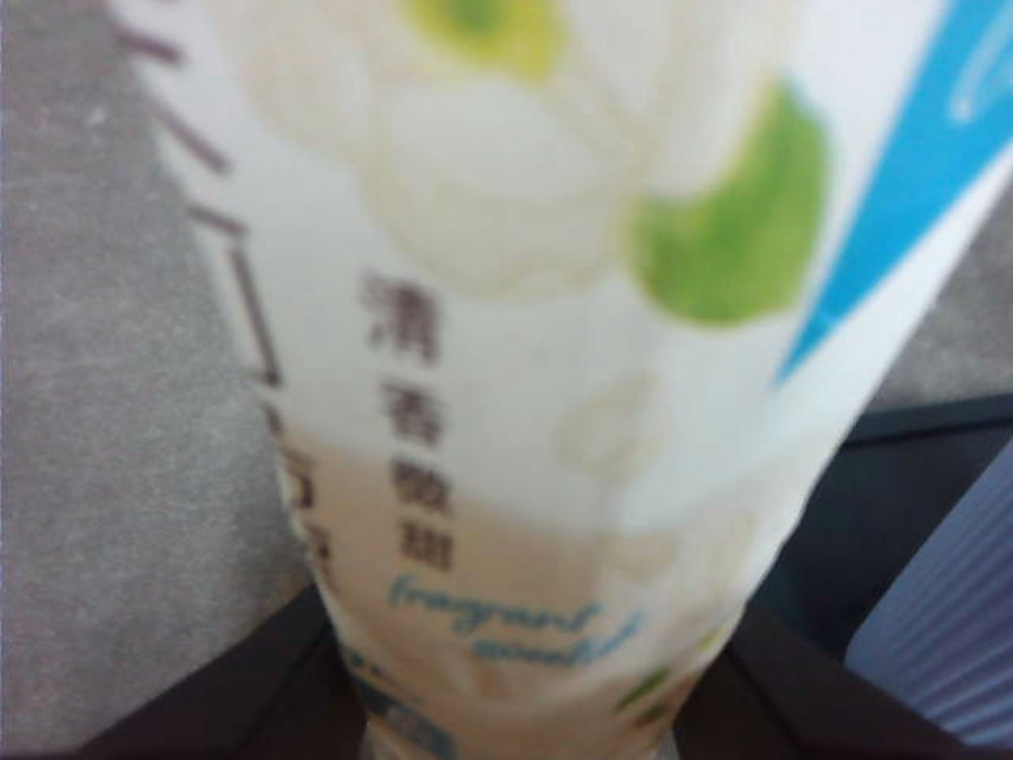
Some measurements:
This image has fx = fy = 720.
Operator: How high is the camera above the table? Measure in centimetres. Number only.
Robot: 19.9
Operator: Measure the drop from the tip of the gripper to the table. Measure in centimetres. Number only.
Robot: 8.6
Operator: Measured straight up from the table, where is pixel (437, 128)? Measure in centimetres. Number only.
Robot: 17.5
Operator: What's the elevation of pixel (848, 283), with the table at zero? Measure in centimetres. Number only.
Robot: 16.8
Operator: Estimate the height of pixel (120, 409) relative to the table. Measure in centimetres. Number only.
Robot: 0.0
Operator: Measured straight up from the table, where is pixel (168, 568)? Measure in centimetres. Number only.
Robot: 0.0
